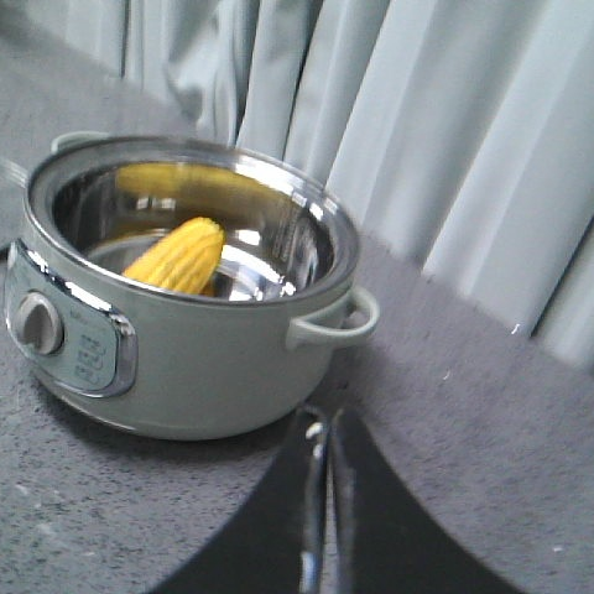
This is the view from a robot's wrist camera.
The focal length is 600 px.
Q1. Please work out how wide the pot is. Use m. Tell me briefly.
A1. I'd estimate 0.23 m.

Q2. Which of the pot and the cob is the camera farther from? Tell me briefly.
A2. The cob is the more distant one.

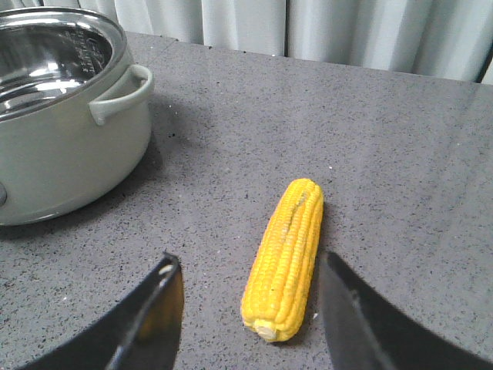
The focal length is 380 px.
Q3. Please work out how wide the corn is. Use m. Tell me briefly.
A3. I'd estimate 0.05 m.

